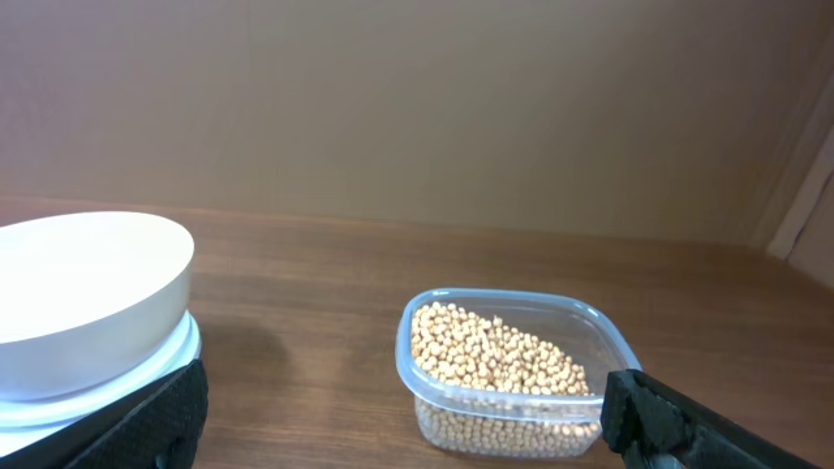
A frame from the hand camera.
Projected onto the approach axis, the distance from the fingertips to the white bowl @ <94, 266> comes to 0.234 m.
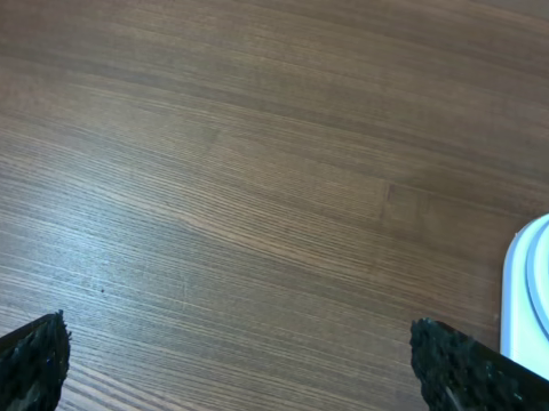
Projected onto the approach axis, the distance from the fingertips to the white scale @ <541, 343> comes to 0.123 m.
